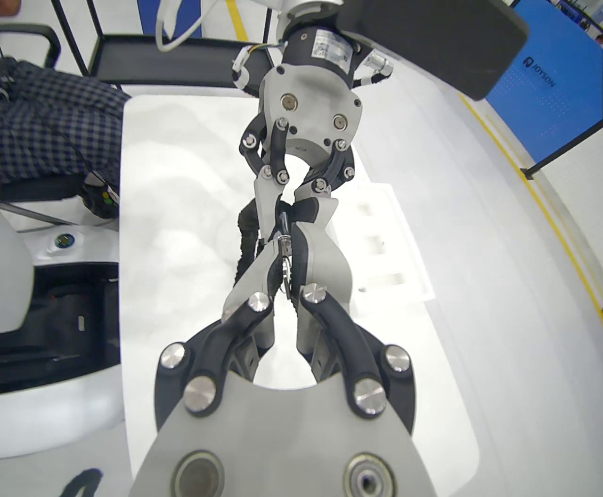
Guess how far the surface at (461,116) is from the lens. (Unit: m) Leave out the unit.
2.183
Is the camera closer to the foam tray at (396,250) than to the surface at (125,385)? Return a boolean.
False
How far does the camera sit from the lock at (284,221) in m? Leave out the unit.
0.165
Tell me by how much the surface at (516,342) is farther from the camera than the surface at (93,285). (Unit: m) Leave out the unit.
0.590
